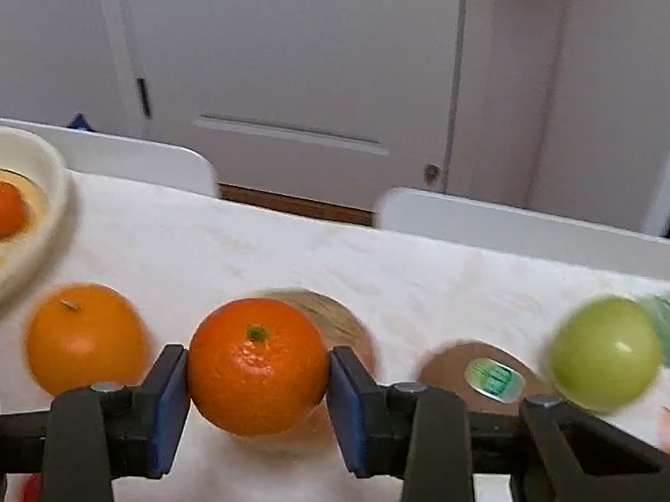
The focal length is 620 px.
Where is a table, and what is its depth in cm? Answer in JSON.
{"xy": [211, 260], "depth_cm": 35.9}
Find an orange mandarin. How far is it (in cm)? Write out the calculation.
Location: (258, 367)
Opposite edges: (257, 298), (257, 437)
Size in the image = 437 - 298 = 139 px
Physical size: about 3.1 cm
Depth = focal length * physical size / size in the image = 620 * 3.1 / 139 = 13.8 cm
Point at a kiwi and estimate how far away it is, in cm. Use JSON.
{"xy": [479, 376], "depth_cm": 24.0}
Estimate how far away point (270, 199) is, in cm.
158.3
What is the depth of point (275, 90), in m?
1.387
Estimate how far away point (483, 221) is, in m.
0.329
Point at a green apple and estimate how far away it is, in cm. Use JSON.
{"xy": [606, 351], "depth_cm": 23.5}
